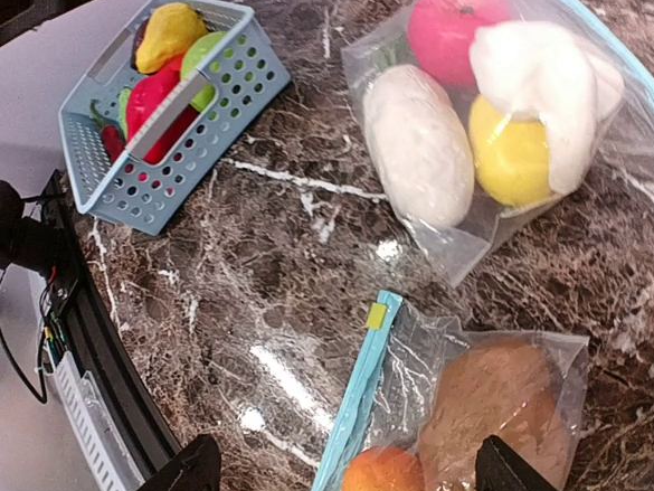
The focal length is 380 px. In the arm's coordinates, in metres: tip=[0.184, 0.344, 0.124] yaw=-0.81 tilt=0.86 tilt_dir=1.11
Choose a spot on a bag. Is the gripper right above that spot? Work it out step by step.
Bag: at (438, 417)
Going straight down, the gripper lands at: (426, 425)
Offset right in the picture: about 0.013 m
Offset up in the picture: about 0.007 m
Picture right, in the arm's axes = (cos(yaw), sin(yaw)) = (cos(-0.81), sin(-0.81)) = (0.689, -0.724)
Picture up, in the arm's axes = (-sin(yaw), cos(yaw)) = (0.724, 0.689)
Move = offset right * picture right + offset up * picture up = 0.013 * (0.689, -0.724) + 0.007 * (0.724, 0.689) = (0.014, -0.005) m
Target = tip + move = (0.184, 0.344) + (0.014, -0.005) = (0.198, 0.339) m
Distance to move = sqrt(0.014^2 + (-0.005)^2) = 0.015 m
Lined up (within 0.02 m)? 0.015 < 0.02, so yes
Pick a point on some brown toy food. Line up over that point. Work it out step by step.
Brown toy food: at (495, 392)
Going straight down, the gripper lands at: (426, 425)
Offset right in the picture: about 0.038 m
Offset up in the picture: about 0.017 m
Picture right, in the arm's axes = (cos(yaw), sin(yaw)) = (cos(-0.81), sin(-0.81)) = (0.689, -0.724)
Picture up, in the arm's axes = (-sin(yaw), cos(yaw)) = (0.724, 0.689)
Move = offset right * picture right + offset up * picture up = 0.038 * (0.689, -0.724) + 0.017 * (0.724, 0.689) = (0.038, -0.016) m
Target = tip + move = (0.184, 0.344) + (0.038, -0.016) = (0.222, 0.328) m
Distance to move = sqrt(0.038^2 + (-0.016)^2) = 0.041 m
Lined up before the move (within 0.02 m)? 0.041 >= 0.02, so no
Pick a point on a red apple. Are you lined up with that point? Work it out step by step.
Red apple: at (443, 24)
Going straight down, the gripper lands at: (426, 425)
Offset right in the picture: about 0.043 m
Offset up in the picture: about 0.217 m
Picture right, in the arm's axes = (cos(yaw), sin(yaw)) = (cos(-0.81), sin(-0.81)) = (0.689, -0.724)
Picture up, in the arm's axes = (-sin(yaw), cos(yaw)) = (0.724, 0.689)
Move = offset right * picture right + offset up * picture up = 0.043 * (0.689, -0.724) + 0.217 * (0.724, 0.689) = (0.187, 0.118) m
Target = tip + move = (0.184, 0.344) + (0.187, 0.118) = (0.371, 0.462) m
Distance to move = sqrt(0.187^2 + 0.118^2) = 0.221 m
Lined up (within 0.02 m)? 0.221 >= 0.02, so no
